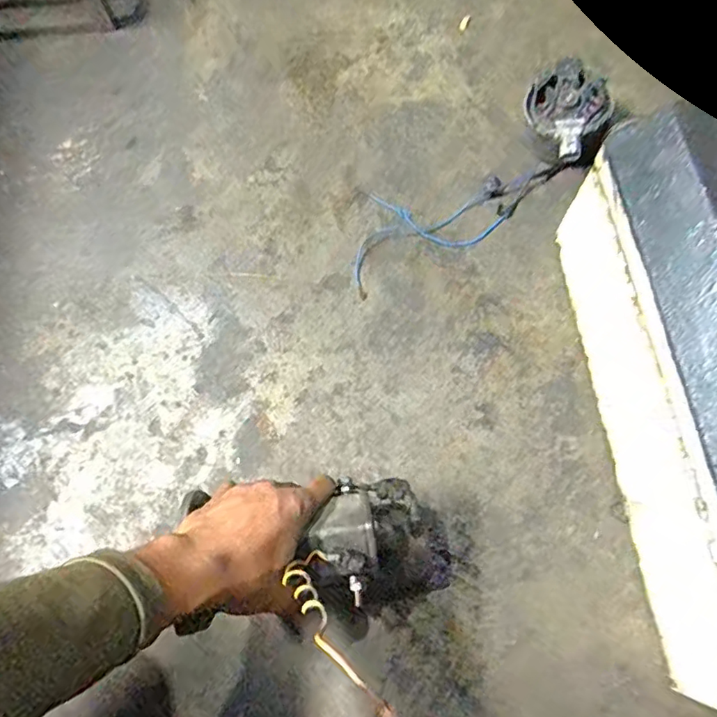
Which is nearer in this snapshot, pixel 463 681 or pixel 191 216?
pixel 463 681

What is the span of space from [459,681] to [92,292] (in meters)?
0.58

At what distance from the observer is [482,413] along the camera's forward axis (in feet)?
1.91

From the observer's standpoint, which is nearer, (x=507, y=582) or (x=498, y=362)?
(x=507, y=582)

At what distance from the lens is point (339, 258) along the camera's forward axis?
2.148 ft

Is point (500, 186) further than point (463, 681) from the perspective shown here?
Yes

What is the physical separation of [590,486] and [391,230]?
14.52 inches

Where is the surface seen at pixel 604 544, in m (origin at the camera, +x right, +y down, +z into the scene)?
(0.245, 0.185, 0.533)

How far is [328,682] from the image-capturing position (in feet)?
1.64

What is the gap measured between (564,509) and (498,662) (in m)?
0.16

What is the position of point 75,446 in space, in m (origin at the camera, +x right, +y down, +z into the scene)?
(-0.311, 0.097, 0.589)

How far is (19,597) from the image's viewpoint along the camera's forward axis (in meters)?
0.26

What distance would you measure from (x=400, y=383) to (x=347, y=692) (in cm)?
30.5

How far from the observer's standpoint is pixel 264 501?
0.39m

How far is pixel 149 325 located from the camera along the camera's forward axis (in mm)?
635

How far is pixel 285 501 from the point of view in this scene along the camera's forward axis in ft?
1.31

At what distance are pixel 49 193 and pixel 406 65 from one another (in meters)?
0.52

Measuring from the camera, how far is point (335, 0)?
32.99 inches

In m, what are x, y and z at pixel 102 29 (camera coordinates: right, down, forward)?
(-0.393, -0.505, 0.822)

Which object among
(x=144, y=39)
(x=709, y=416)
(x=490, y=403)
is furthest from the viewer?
(x=144, y=39)

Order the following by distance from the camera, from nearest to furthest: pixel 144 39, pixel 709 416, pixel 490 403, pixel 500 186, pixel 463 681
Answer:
1. pixel 709 416
2. pixel 463 681
3. pixel 490 403
4. pixel 500 186
5. pixel 144 39

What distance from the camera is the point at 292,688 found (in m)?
0.50

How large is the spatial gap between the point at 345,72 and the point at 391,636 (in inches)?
28.26
